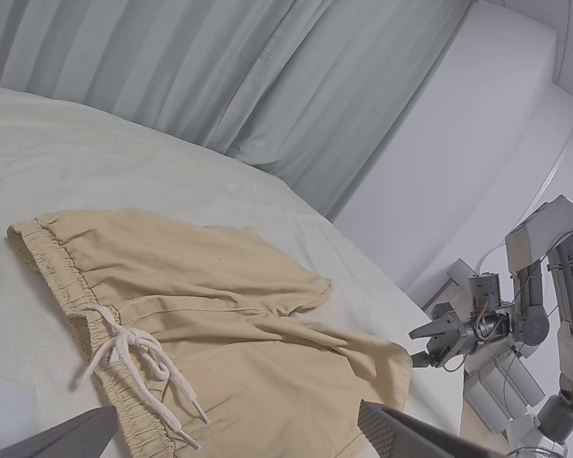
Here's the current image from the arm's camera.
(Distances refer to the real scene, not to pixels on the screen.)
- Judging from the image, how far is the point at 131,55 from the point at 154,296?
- 108.6 centimetres.
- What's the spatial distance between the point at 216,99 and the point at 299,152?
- 68.7 centimetres.
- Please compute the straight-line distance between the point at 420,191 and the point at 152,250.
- 232.2 centimetres.
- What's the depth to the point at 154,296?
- 20.1 centimetres.
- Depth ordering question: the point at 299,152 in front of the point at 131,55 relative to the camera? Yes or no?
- No.
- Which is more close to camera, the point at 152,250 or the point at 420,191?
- The point at 152,250.
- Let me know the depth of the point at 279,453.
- 16.9 centimetres.
